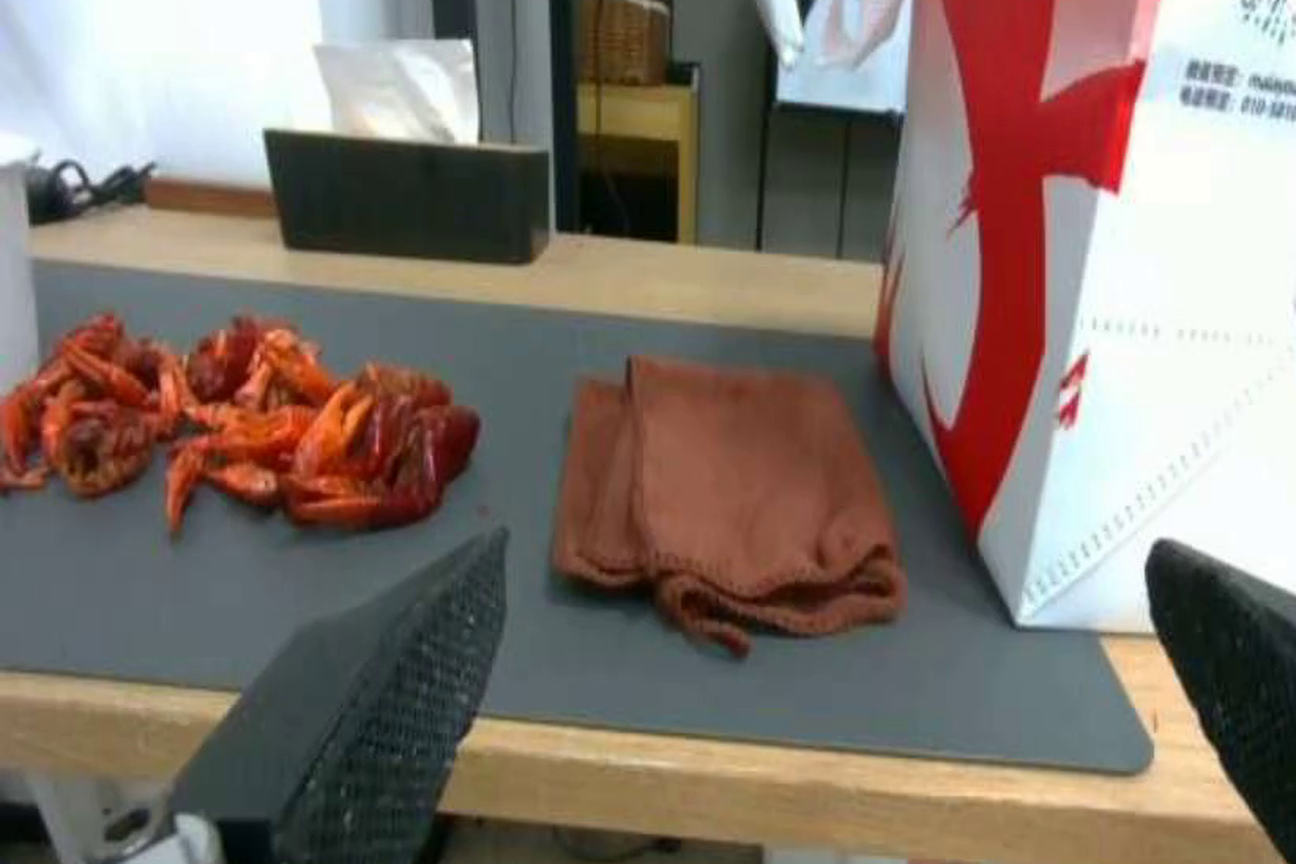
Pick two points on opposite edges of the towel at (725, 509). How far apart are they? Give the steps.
Actual size ≈ 14.7 cm
Endpoints: (560, 492), (891, 527)
Apparent size = sqrt((891 - 560)^2 + (527 - 492)^2) = 333 px
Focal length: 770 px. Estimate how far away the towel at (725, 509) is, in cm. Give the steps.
Depth = focal length * actual size / apparent size = 770 * 14.7 / 333 = 34.0 cm
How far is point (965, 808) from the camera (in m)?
0.242
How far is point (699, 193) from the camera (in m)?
2.806
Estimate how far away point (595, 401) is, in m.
0.409
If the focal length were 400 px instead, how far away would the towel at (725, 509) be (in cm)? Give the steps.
Depth = focal length * actual size / apparent size = 400 * 14.7 / 333 = 17.7 cm
